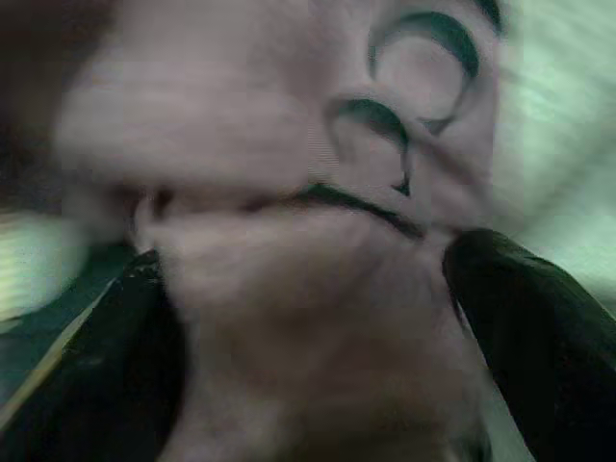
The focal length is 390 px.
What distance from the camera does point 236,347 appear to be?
0.233ft

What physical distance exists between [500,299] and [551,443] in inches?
1.01

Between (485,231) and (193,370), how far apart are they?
0.225 ft

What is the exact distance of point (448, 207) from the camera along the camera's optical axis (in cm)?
9.8

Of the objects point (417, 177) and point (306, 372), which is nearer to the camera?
point (306, 372)

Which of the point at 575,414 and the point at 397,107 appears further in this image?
the point at 397,107

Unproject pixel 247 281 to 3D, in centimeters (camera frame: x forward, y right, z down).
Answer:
(7.0, -1.1, 0.9)

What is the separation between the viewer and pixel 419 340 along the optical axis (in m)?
0.084

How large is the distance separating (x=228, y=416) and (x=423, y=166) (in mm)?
70

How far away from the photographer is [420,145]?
9.6cm

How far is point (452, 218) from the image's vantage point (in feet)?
0.323

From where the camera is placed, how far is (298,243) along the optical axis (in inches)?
2.85

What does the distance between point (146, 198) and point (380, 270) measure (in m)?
0.049

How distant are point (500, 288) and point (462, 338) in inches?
0.68

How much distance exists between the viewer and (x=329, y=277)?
0.075 metres

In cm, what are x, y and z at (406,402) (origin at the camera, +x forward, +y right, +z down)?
(7.9, 2.0, 3.5)

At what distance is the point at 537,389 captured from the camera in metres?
0.068

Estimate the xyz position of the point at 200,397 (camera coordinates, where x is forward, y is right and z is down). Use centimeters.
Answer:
(7.2, -2.0, 3.1)

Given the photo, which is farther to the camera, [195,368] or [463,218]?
[463,218]

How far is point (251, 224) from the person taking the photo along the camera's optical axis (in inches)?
2.80
